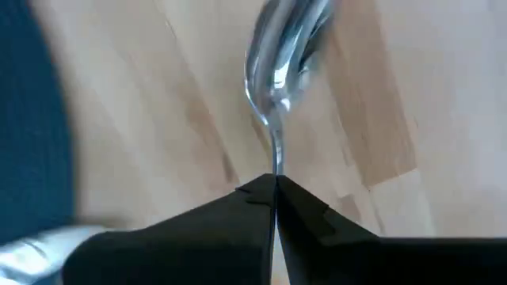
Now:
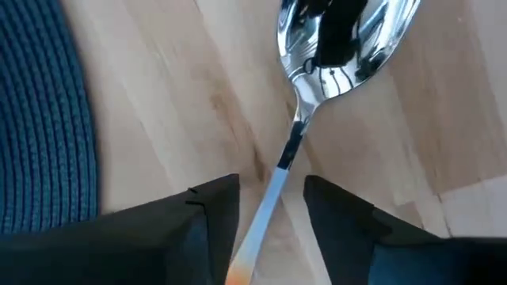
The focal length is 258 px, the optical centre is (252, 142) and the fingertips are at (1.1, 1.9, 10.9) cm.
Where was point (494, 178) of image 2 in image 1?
[406, 172]
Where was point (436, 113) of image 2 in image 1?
[362, 114]
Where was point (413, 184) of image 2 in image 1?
[349, 178]
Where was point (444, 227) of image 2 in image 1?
[374, 214]
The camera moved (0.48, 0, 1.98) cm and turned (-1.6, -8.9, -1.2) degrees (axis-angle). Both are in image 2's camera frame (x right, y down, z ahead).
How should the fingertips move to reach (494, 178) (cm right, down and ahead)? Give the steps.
Match in image 1: (406, 172)
Lens distortion: small
With the camera's turn undone = (406, 172) rotated by (1.6, 8.9, 1.2) degrees = (465, 172)
Parallax in x = 465 - 494 = -29 px
Pixels from centre = 465 - 252 = 213 px
Depth = (focal length * move right - pixels from centre * move ahead) / parallax = (258 * 0.48 - 213 * 1.98) / (-29) = (123.84 - 421.74) / (-29) = -297.9 / (-29) = 10.3 cm
Right of the camera = (x - centre x) * depth / focal length = (494 - 252) * 10.3 / 258 = 9.7 cm
Down from the camera = (y - centre y) * depth / focal length = (178 - 142) * 10.3 / 258 = 1.4 cm
Offset = (right, down, depth) - fingertips = (9.7, 1.4, 10.3) - (1.1, 1.9, 10.9) = (8.6, -0.5, -0.6) cm
Would closing now pinch that exact spot? no
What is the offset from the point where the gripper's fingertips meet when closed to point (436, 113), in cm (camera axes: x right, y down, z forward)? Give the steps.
Match in image 1: (362, 114)
Lens distortion: small
With the camera's turn undone = (362, 114) rotated by (1.6, 8.9, 1.2) degrees = (414, 107)
Parallax in x = 414 - 436 = -22 px
Pixels from centre = 414 - 252 = 162 px
Depth = (focal length * move right - pixels from centre * move ahead) / parallax = (258 * 0.48 - 162 * 1.98) / (-22) = (123.84 - 320.76) / (-22) = -196.92 / (-22) = 9.0 cm
Right of the camera = (x - centre x) * depth / focal length = (436 - 252) * 9.0 / 258 = 6.4 cm
Down from the camera = (y - centre y) * depth / focal length = (113 - 142) * 9.0 / 258 = -1.0 cm
Offset = (right, down, depth) - fingertips = (6.4, -1.0, 9.0) - (1.1, 1.9, 10.9) = (5.3, -2.9, -1.9) cm
Would closing now pinch that exact spot? no
